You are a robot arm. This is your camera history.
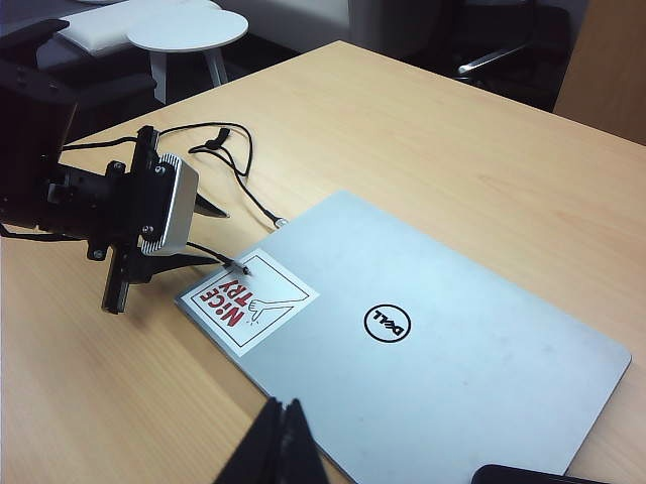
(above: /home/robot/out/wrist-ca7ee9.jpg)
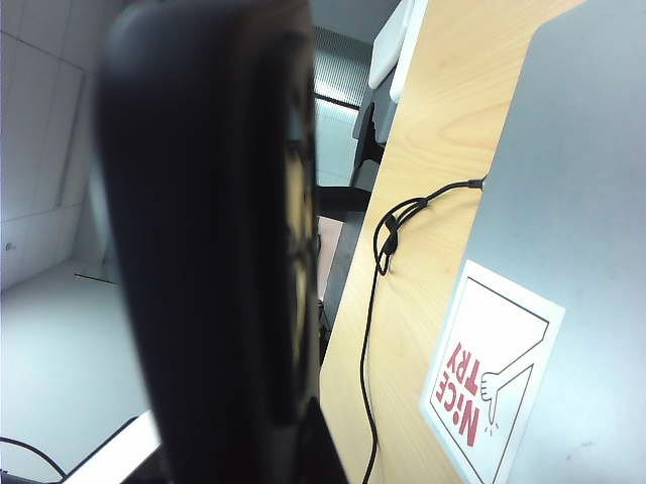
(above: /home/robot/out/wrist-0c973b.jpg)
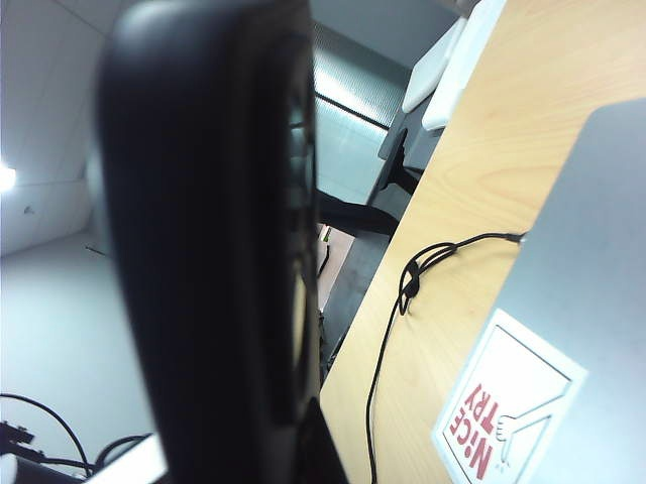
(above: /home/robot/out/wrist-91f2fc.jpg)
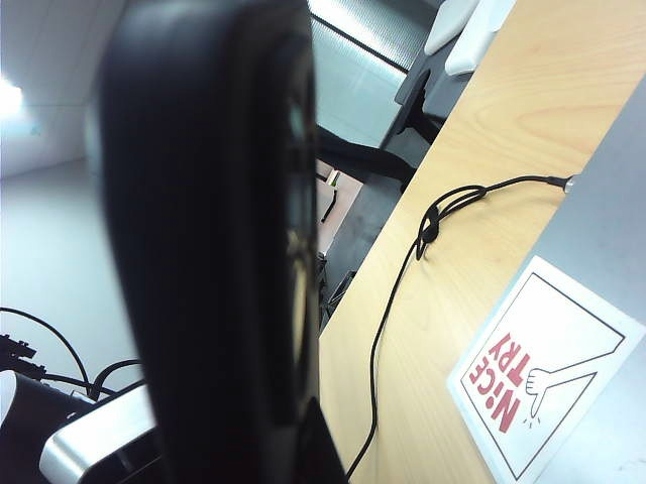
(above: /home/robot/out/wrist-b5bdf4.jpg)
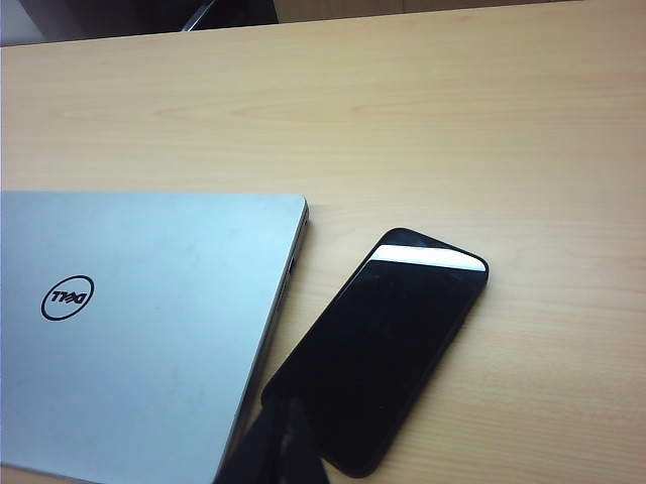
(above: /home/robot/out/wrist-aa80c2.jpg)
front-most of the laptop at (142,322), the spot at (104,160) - The laptop at (142,322).
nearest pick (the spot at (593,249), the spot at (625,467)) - The spot at (625,467).
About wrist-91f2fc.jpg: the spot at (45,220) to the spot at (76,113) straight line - 39.8 inches.
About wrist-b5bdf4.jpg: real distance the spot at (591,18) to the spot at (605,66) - 3.0 inches.
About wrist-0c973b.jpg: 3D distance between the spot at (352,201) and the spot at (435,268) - 48.3 inches.
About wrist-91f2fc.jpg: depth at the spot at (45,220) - 161.6 inches.
